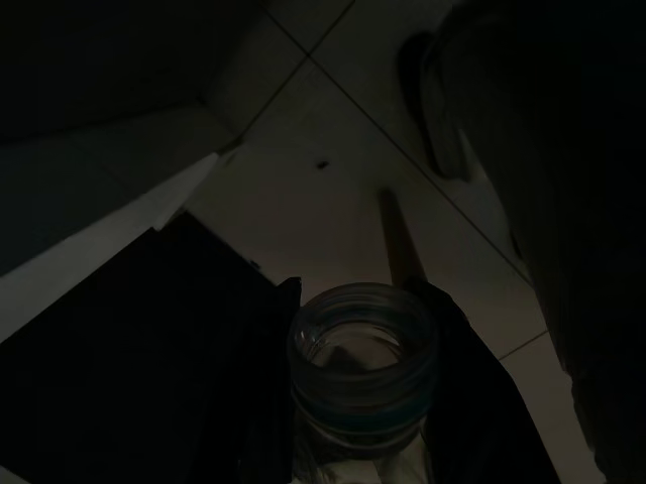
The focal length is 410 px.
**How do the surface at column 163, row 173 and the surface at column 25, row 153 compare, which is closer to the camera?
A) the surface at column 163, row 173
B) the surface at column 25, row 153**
B

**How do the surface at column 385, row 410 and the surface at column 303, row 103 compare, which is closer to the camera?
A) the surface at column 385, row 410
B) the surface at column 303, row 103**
A

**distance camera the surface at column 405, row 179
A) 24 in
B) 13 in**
A

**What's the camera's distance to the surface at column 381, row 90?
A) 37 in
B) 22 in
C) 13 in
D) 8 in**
B

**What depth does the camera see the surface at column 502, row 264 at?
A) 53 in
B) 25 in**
B

